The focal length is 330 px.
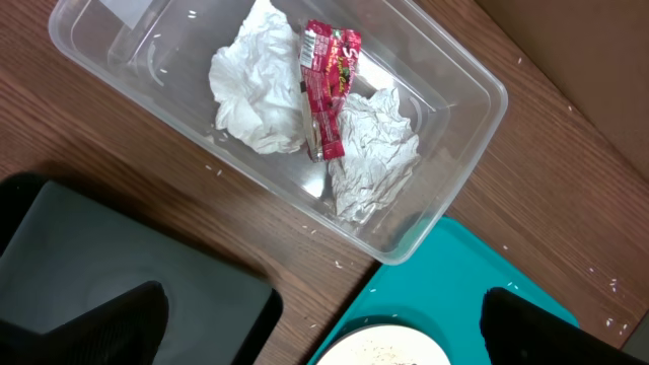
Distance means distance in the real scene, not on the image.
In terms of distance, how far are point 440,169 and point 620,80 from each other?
0.746ft

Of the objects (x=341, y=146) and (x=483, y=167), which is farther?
(x=483, y=167)

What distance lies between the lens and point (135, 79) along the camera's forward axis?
0.32 m

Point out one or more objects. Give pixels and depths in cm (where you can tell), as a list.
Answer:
- clear tub [457,70]
- red-and-silver wrapper [327,86]: 32.6 cm

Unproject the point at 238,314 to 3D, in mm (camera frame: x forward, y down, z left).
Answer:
(358, 143, 95)

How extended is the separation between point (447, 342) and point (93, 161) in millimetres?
453

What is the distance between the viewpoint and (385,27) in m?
0.31

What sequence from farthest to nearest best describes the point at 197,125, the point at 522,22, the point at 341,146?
1. the point at 522,22
2. the point at 197,125
3. the point at 341,146

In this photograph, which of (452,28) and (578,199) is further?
(578,199)

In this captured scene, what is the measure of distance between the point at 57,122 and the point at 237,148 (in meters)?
0.17

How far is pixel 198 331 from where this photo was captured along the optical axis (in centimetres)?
35.1

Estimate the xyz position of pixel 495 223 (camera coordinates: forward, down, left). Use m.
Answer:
(0.416, 0.050, -0.215)

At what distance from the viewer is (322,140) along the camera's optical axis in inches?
11.85

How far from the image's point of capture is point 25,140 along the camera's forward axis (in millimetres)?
308

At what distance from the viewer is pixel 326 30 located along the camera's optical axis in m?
0.32

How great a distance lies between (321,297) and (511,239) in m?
0.26

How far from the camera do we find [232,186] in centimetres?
34.9

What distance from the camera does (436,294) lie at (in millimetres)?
405
